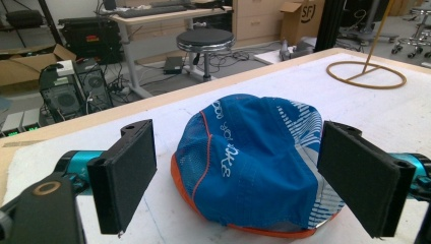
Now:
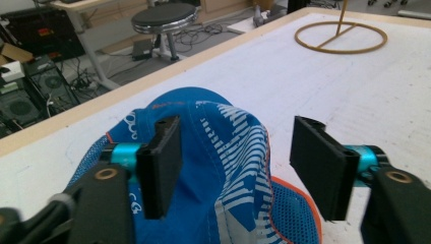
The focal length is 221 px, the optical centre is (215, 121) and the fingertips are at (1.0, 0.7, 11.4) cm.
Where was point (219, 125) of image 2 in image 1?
[289, 110]
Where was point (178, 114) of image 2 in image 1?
[259, 102]
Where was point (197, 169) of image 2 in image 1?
[272, 136]
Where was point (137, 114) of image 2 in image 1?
[223, 101]
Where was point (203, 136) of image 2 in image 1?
[278, 117]
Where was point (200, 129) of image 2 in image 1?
[276, 112]
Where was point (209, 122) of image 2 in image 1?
[283, 108]
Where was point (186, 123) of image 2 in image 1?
[265, 108]
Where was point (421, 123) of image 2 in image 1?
[427, 143]
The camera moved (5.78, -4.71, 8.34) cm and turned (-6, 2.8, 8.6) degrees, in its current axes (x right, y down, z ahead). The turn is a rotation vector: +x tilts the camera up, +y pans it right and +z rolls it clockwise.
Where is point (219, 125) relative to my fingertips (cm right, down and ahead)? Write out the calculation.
In image 1: (289, 110)
Lens distortion: small
Corrected for the turn = (289, 110) rotated by (6, -2.8, -8.6) degrees = (274, 77)
Disparity in x = 274 − 219 = 55 px
Pixels from centre = 274 − 215 = 59 px
Depth = (focal length × move right − pixels from centre × move ahead) / disparity = (221 × 5.78 − 59 × 8.34) / 55 = (1277.38 − 492.06) / 55 = 785.32 / 55 = 14.3 cm
Right of the camera = (x − centre x) × depth / focal length = (219 − 215) × 14.3 / 221 = 0.3 cm
Down from the camera = (y − centre y) × depth / focal length = (125 − 121) × 14.3 / 221 = 0.3 cm
Offset = (right, down, depth) − fingertips = (0.3, 0.3, 14.3) − (1.0, 0.7, 11.4) = (-0.7, -0.4, 2.9) cm
Between the fingers? no
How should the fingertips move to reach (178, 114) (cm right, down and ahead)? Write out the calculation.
In image 1: (259, 102)
Lens distortion: small
Corrected for the turn = (259, 102) rotated by (6, -2.8, -8.6) degrees = (243, 73)
Disparity in x = 243 − 178 = 65 px
Pixels from centre = 243 − 215 = 28 px
Depth = (focal length × move right − pixels from centre × move ahead) / disparity = (221 × 5.78 − 28 × 8.34) / 65 = (1277.38 − 233.52) / 65 = 1043.86 / 65 = 16.1 cm
Right of the camera = (x − centre x) × depth / focal length = (178 − 215) × 16.1 / 221 = -2.7 cm
Down from the camera = (y − centre y) × depth / focal length = (114 − 121) × 16.1 / 221 = -0.5 cm
Offset = (right, down, depth) − fingertips = (-2.7, -0.5, 16.1) − (1.0, 0.7, 11.4) = (-3.7, -1.2, 4.7) cm
Between the fingers? no
